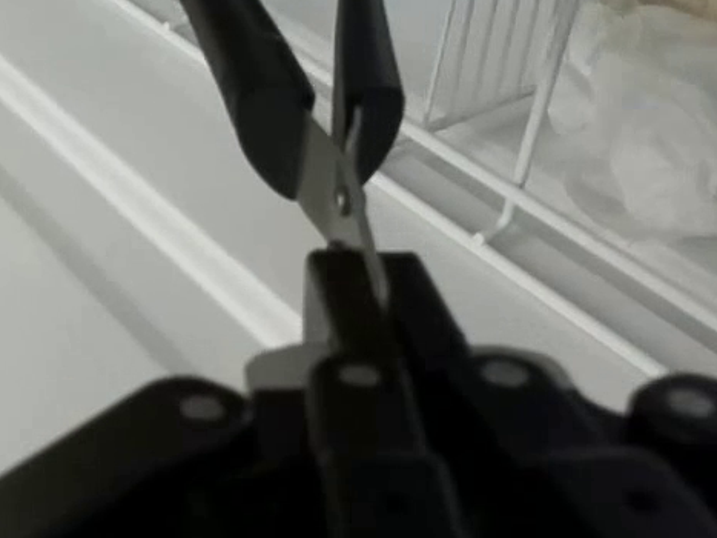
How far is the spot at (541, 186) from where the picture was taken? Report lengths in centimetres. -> 44.2
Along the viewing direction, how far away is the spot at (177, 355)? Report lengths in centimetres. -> 35.2
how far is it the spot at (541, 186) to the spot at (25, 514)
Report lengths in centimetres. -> 36.0
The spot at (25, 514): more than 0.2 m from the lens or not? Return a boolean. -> false
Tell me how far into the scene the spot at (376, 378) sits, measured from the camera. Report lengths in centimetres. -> 13.0
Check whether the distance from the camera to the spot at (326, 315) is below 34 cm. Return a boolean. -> true
